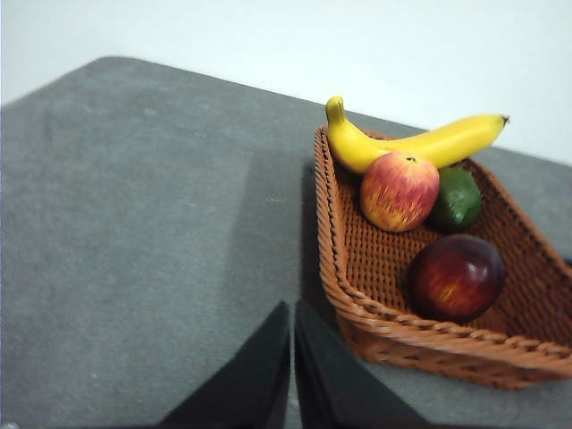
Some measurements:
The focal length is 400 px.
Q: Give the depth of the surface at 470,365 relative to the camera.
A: Approximately 25.0 centimetres.
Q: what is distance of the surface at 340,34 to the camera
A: Approximately 66.3 centimetres.
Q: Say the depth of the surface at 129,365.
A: Approximately 22.4 centimetres.
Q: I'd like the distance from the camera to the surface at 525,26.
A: Approximately 65.5 centimetres.
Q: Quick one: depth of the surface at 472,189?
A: Approximately 39.3 centimetres.
